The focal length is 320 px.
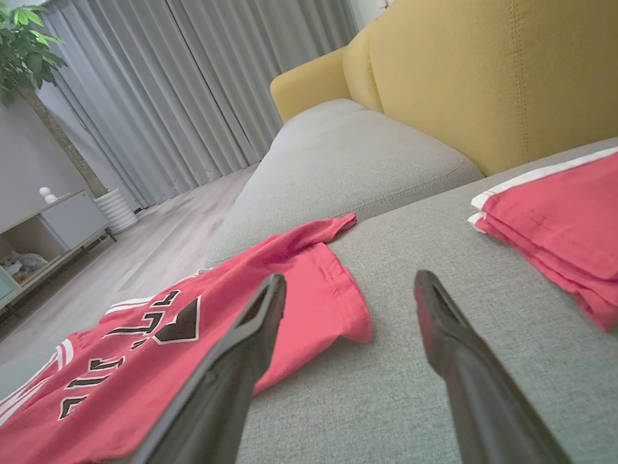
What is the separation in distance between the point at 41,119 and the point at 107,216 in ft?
3.20

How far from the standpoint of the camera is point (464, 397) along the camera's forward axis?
0.06 meters

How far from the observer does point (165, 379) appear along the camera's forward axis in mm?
246

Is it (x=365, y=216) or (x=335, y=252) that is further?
(x=365, y=216)

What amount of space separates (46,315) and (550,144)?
7.914ft

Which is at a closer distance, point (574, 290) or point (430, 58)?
point (574, 290)

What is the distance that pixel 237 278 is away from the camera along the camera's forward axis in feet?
1.03

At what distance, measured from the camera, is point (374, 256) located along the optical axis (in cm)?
29.2

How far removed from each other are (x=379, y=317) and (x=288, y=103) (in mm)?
2710

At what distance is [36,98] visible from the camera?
9.628 feet

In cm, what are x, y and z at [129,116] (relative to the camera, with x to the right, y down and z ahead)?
(-180.5, -115.9, 349.8)

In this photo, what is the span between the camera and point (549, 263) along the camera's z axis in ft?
0.61

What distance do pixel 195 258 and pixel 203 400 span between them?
5.733ft

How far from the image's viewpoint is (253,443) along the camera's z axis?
173 mm

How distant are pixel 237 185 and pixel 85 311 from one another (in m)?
1.60

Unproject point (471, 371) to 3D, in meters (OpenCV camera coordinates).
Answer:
(0.037, 0.032, 0.067)

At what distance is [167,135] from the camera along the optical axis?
3.58m

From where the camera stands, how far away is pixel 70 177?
311.6cm

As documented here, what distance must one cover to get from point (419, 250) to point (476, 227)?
0.166ft

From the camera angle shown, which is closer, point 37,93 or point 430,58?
point 430,58

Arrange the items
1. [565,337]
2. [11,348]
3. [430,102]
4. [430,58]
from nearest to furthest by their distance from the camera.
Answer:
1. [565,337]
2. [430,58]
3. [430,102]
4. [11,348]

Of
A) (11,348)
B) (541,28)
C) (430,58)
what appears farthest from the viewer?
(11,348)

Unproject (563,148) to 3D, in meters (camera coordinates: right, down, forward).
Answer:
(0.381, -0.127, 0.442)
